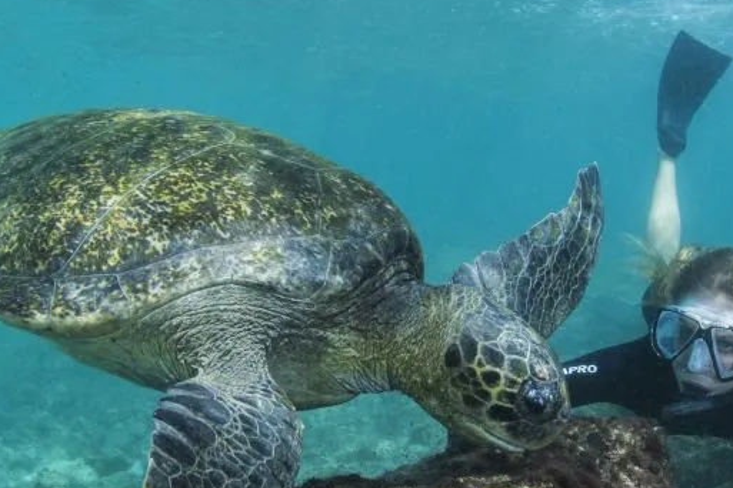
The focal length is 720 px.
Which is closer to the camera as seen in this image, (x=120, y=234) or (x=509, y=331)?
(x=509, y=331)

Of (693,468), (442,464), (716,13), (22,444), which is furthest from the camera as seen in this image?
(716,13)

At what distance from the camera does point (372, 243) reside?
4.08m

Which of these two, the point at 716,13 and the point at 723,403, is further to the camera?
the point at 716,13

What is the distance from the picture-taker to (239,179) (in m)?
4.29

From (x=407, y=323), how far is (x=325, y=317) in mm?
502

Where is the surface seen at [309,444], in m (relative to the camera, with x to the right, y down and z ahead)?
(-1.01, 3.61, 12.72)

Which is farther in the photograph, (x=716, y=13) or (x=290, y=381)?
(x=716, y=13)

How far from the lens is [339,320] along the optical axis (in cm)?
403

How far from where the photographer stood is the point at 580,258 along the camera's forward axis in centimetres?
456

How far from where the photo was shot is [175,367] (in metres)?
4.24

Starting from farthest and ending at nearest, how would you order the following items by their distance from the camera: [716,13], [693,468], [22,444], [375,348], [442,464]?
[716,13], [22,444], [693,468], [375,348], [442,464]

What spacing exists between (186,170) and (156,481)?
2.20 metres

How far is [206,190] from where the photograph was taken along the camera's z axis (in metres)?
4.20

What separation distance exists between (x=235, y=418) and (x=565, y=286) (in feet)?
8.04

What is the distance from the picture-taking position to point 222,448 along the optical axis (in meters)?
2.77

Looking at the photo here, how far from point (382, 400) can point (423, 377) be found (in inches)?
451

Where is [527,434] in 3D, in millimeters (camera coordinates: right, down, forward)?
(696, 825, 2973)

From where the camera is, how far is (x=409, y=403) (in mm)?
14901

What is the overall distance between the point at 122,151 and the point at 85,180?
1.01 ft

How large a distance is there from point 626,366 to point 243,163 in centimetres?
304

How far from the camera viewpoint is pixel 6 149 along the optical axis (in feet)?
18.3

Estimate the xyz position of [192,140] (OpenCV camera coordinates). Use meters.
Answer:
(-1.07, -0.63, 4.73)
